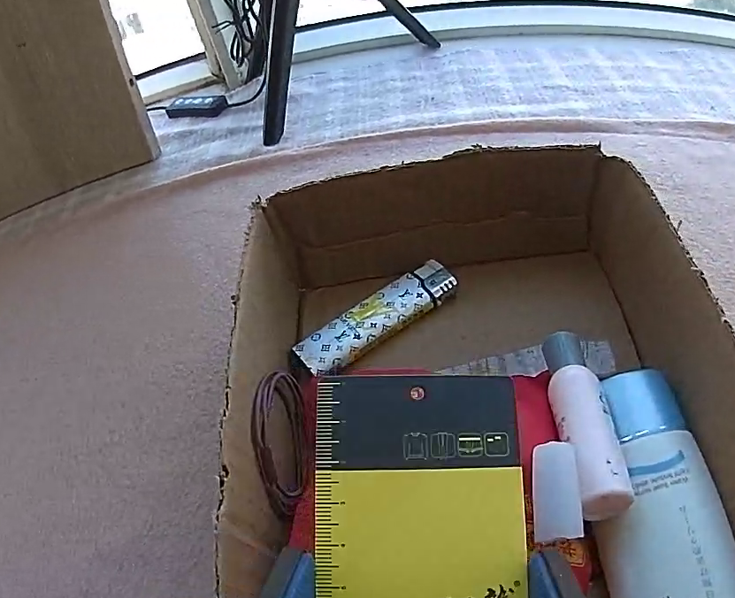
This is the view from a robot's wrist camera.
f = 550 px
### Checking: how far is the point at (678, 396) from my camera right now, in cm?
18.4 cm.

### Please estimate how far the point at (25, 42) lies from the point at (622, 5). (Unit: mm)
557 mm.

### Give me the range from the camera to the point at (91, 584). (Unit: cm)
20.5 cm.

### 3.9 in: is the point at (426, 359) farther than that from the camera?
Yes.

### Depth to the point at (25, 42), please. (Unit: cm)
36.1 cm.

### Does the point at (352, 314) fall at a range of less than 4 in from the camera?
No.

